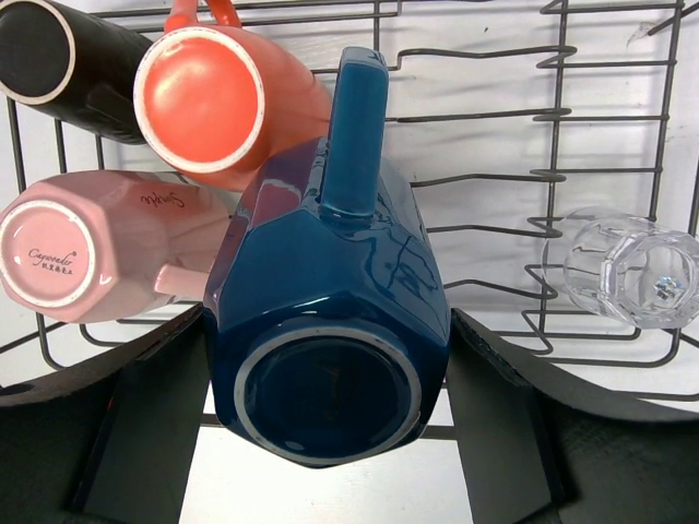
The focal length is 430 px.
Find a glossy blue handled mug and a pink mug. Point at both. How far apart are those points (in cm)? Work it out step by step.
Glossy blue handled mug: at (326, 311), depth ≈ 9.7 cm
Pink mug: at (101, 246), depth ≈ 18.4 cm
Difference across the image ≈ 10.4 cm
Depth difference = 18.4 − 9.7 = 8.7 cm
Distance = √(difference across the image² + depth difference²) = √(10.4² + 8.7²) = 13.6 cm
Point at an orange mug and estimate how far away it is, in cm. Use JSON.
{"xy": [224, 98], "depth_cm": 17.4}
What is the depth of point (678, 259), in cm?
19.8
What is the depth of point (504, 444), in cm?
9.3
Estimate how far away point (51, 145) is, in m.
0.317
